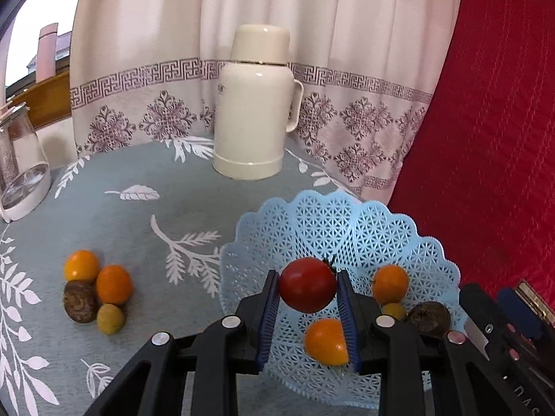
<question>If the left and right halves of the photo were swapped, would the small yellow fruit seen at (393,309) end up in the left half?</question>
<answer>yes</answer>
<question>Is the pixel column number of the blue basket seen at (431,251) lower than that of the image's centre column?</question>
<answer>no</answer>
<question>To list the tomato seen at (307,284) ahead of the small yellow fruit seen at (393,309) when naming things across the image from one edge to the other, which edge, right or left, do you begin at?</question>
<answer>left</answer>
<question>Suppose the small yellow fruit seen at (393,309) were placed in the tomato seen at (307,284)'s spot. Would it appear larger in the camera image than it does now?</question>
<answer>yes</answer>
